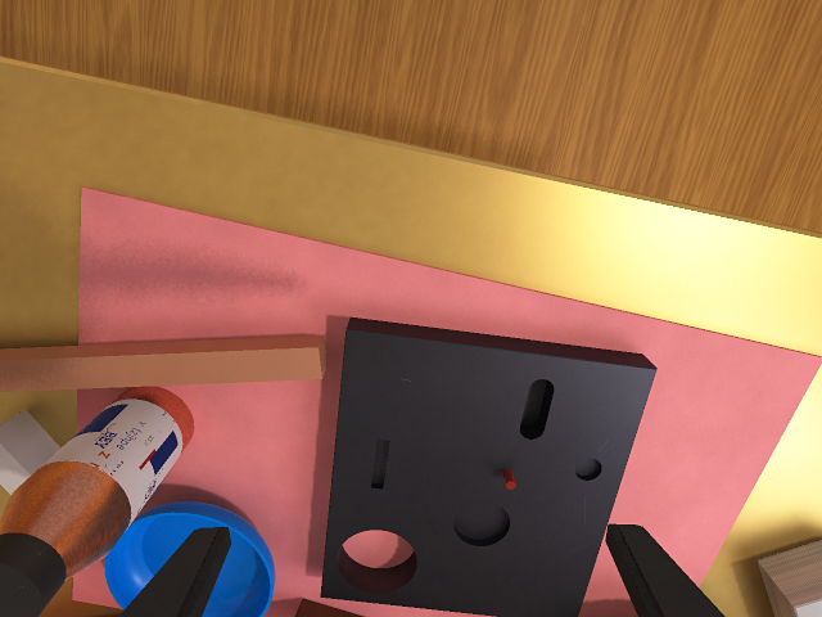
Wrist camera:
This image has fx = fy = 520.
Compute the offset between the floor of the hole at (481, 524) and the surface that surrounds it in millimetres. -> 5
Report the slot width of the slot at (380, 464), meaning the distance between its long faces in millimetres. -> 6
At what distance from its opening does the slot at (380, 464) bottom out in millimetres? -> 4
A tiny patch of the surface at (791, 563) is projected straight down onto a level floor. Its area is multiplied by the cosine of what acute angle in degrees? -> 90
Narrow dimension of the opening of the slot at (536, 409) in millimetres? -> 12
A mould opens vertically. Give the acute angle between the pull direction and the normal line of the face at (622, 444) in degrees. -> 0
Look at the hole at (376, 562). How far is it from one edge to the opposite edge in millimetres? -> 45
